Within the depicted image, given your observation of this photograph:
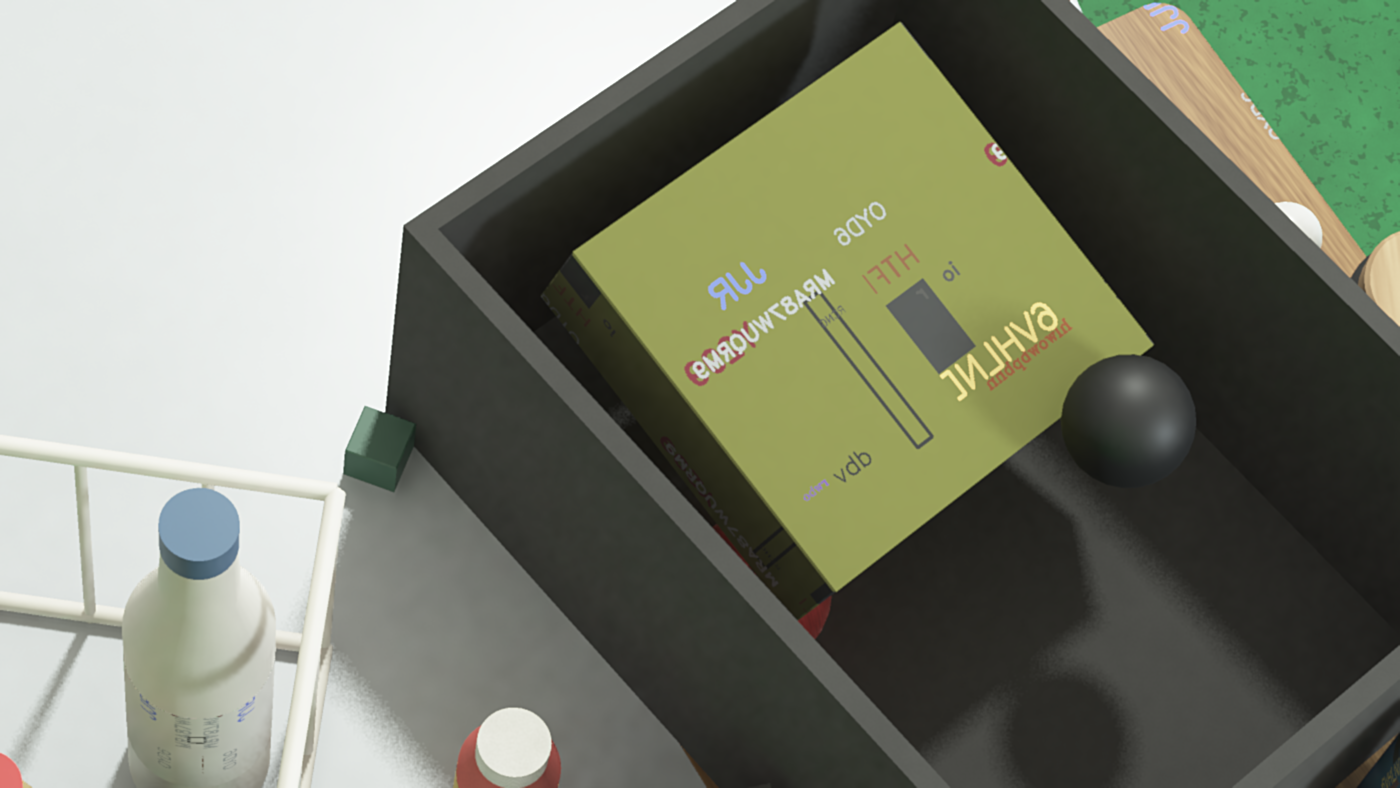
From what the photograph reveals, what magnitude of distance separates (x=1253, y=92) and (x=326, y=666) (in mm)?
1131

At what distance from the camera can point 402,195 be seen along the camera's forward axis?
167.6cm

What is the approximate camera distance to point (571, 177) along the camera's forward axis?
1536 millimetres

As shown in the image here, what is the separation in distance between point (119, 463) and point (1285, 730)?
0.54 meters

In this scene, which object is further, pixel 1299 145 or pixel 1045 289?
pixel 1299 145

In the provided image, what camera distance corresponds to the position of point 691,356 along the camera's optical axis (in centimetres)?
148.8

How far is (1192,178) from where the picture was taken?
5.083 ft

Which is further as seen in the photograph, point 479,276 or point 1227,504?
point 1227,504

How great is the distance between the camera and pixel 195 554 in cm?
132.9

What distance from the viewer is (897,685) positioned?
5.214ft

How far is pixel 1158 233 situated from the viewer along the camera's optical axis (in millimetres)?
1596

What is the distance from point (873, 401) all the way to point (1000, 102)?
0.20 metres

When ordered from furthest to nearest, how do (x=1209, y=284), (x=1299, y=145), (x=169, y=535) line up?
(x=1299, y=145), (x=1209, y=284), (x=169, y=535)

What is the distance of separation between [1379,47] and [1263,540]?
956 mm

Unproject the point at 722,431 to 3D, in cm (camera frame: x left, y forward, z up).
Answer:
(-0.9, 148.2, -1.5)

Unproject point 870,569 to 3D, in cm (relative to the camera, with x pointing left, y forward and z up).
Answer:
(-7.6, 161.4, -7.8)

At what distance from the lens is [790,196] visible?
1520 mm
